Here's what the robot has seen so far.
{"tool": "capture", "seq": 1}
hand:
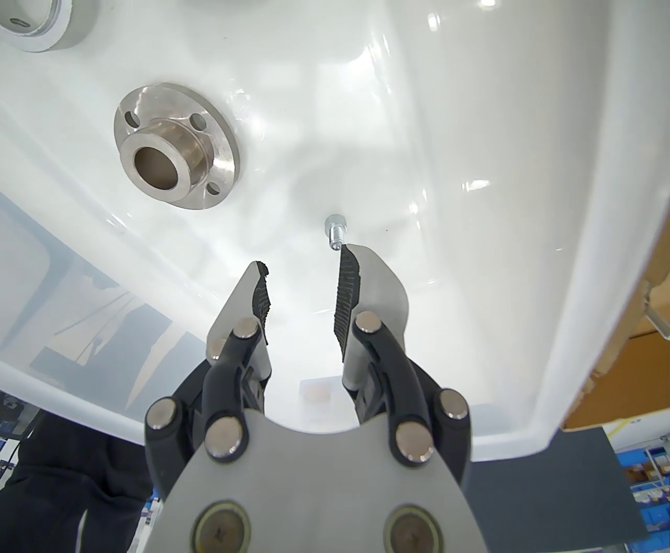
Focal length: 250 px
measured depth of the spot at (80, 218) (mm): 150
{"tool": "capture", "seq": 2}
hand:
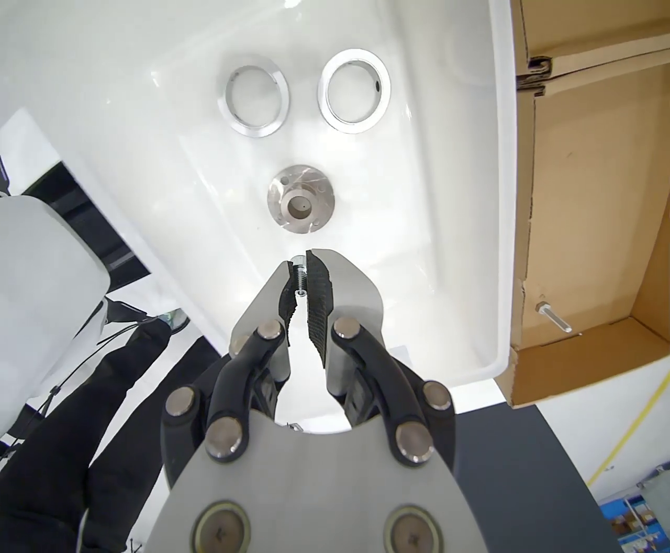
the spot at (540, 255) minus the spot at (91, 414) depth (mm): -461
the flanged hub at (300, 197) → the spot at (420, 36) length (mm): 135
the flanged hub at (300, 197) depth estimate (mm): 197
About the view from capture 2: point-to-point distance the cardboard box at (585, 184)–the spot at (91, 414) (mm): 1157
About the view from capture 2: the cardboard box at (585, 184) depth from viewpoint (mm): 208
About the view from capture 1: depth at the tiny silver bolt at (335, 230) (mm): 139
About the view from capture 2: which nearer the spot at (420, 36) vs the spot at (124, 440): spot at (420, 36)
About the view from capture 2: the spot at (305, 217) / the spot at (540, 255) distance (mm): 243
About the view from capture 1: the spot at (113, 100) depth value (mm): 106
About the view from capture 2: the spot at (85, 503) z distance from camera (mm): 530
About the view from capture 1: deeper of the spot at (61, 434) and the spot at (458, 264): spot at (61, 434)
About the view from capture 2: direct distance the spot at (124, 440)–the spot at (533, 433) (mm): 1246
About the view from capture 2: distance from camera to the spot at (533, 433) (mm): 750
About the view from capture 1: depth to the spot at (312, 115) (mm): 107
